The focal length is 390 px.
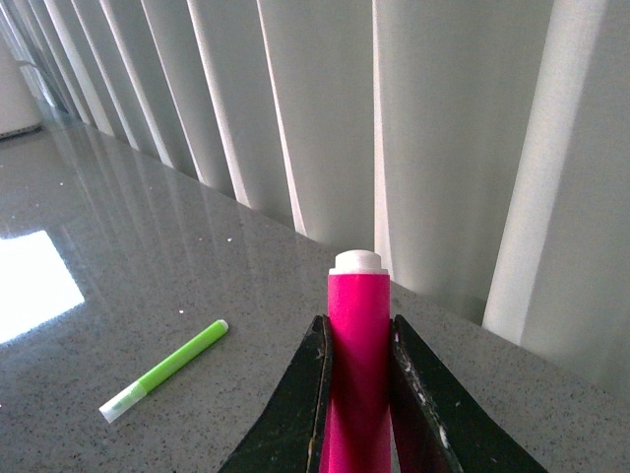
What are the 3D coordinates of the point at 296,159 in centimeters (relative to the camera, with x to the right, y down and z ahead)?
(-2.3, -9.9, 47.4)

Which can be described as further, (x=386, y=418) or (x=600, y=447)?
(x=600, y=447)

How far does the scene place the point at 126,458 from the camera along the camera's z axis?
312mm

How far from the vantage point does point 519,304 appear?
33.6 centimetres

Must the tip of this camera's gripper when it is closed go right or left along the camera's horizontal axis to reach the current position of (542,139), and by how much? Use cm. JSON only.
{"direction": "right", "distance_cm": 13.7}

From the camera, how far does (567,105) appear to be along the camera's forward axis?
0.749 feet

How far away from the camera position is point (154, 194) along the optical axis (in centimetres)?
75.6

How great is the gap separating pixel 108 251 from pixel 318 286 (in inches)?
13.52

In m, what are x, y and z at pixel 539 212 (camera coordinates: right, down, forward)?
(0.159, -0.020, 0.276)

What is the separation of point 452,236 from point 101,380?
0.38 meters

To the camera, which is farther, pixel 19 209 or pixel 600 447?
pixel 19 209

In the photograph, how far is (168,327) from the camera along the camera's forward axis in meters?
0.43

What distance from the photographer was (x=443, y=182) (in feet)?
1.22

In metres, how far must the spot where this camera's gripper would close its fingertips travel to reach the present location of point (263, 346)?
0.31

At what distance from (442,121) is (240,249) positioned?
0.32 m

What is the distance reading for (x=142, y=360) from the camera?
398 millimetres

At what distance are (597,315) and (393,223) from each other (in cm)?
19.1

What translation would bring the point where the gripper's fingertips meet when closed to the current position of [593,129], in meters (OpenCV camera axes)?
(0.160, -0.090, 0.134)

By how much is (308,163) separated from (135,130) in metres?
0.69

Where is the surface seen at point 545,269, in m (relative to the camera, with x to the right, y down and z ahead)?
(0.178, 0.022, 0.301)

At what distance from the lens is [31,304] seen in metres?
0.51

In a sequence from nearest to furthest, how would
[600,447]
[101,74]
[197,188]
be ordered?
[600,447], [197,188], [101,74]

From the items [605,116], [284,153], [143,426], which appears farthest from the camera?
[284,153]

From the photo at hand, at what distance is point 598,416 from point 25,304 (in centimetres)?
63.6

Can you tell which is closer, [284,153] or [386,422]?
[386,422]

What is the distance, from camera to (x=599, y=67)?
0.703 feet

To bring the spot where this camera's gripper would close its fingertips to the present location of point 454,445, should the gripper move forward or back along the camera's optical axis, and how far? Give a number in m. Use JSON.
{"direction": "back", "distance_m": 0.041}
